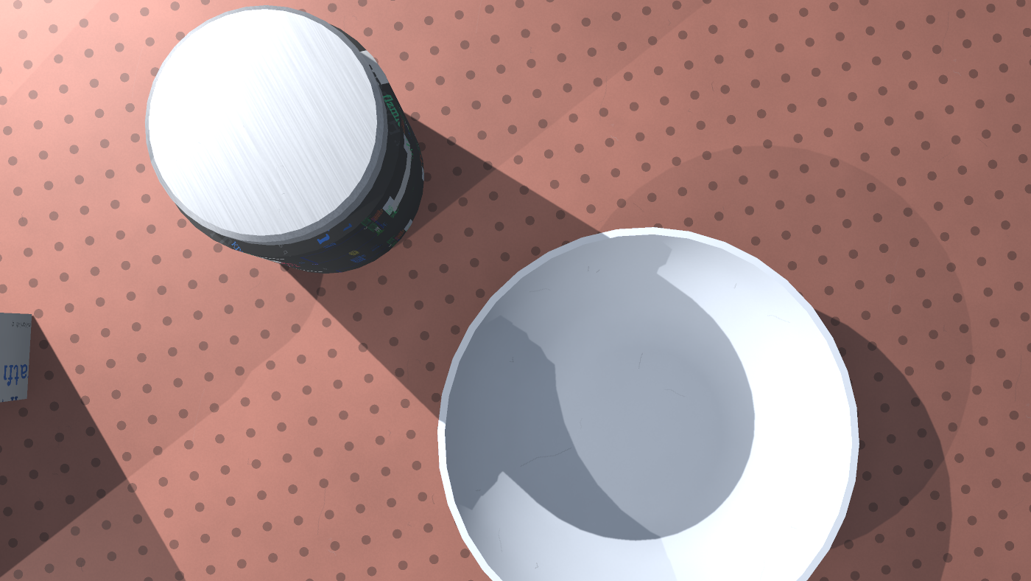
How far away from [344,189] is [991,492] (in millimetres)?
317

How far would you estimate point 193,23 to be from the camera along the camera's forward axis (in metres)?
0.458

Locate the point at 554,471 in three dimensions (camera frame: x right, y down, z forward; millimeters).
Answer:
(17, 80, 445)

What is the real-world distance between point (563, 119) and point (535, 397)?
12.6cm

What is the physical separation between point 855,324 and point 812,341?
41 millimetres

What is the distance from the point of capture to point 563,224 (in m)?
0.454

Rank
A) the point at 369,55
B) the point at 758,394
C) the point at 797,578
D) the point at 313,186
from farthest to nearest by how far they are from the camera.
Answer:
1. the point at 758,394
2. the point at 797,578
3. the point at 369,55
4. the point at 313,186

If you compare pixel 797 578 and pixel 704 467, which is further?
pixel 704 467

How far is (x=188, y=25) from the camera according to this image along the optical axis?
45.8 cm

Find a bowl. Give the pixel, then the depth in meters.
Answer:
(648, 418), 0.446 meters

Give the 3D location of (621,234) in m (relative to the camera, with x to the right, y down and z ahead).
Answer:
(0.044, -0.023, 0.419)

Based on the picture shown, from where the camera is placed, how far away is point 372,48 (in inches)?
18.00

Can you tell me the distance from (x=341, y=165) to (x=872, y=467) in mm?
273

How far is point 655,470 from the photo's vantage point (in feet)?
1.460

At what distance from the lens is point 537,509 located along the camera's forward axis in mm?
440

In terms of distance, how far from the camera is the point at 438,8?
1.503 ft

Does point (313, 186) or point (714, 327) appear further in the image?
point (714, 327)

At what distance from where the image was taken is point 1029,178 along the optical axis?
0.455 meters
